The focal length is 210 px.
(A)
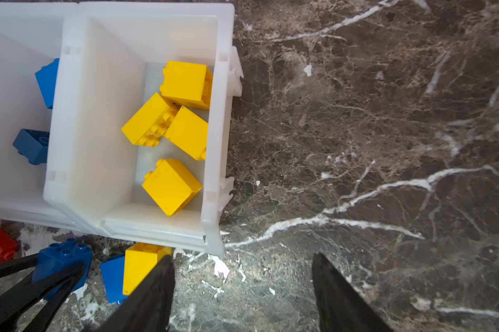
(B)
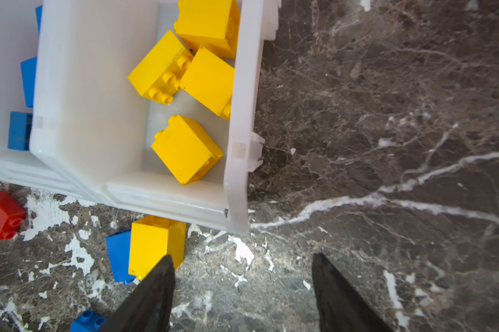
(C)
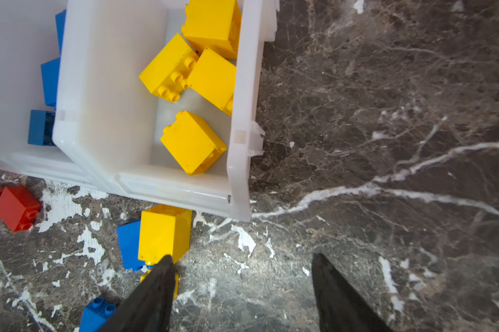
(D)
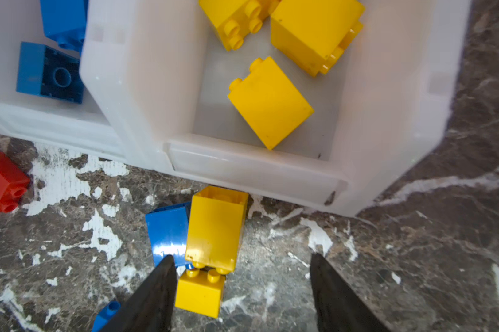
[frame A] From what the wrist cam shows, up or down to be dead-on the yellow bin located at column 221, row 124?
up
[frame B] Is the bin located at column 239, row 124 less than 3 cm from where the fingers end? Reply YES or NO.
NO.
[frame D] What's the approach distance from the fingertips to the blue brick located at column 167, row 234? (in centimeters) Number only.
4.3
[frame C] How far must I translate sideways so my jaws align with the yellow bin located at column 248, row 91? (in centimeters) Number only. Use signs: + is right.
0.5
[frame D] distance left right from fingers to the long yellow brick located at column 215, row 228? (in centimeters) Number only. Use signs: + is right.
-1.5
